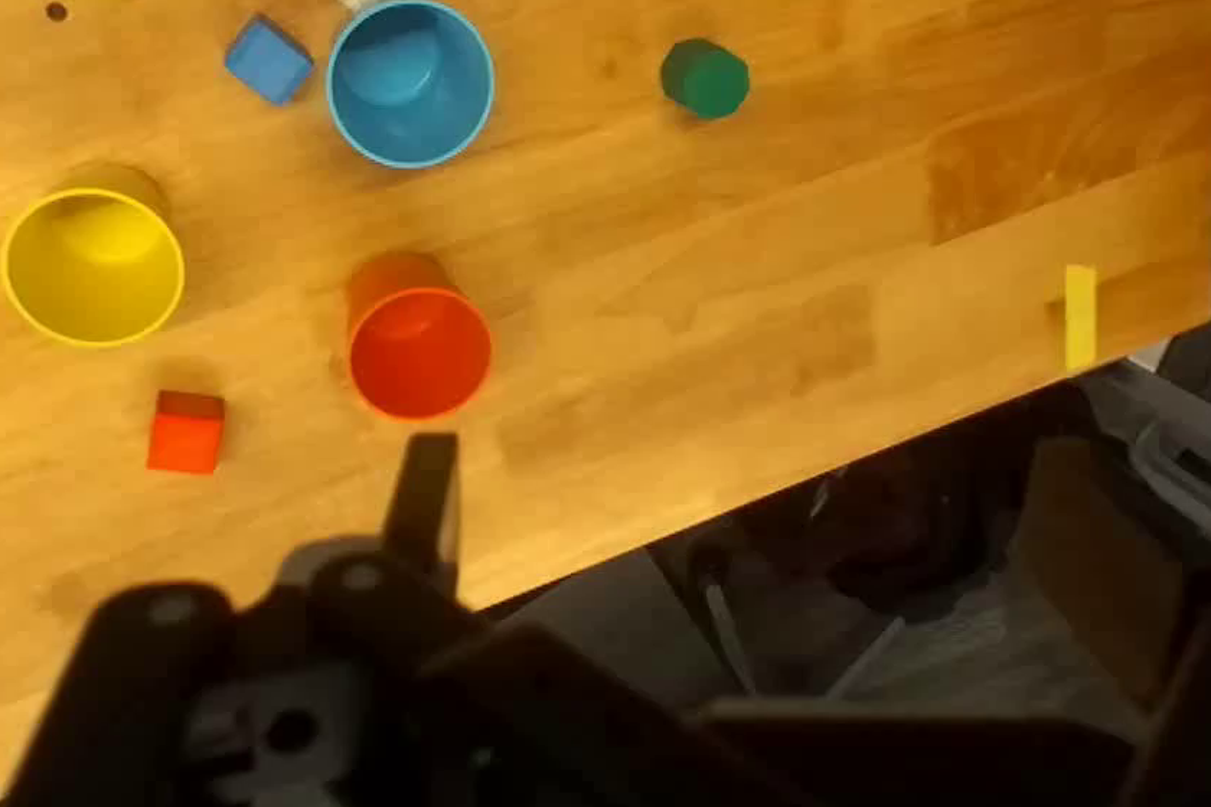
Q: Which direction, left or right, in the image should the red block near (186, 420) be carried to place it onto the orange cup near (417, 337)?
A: right
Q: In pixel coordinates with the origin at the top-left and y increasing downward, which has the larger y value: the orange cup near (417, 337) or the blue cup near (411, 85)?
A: the orange cup
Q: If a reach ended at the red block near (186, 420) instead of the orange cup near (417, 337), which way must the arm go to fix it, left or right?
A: right
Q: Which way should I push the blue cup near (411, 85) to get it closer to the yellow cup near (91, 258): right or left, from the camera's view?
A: left
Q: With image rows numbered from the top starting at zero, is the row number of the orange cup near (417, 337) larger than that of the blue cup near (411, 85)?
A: yes
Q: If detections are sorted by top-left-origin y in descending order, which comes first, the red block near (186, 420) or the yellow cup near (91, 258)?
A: the red block
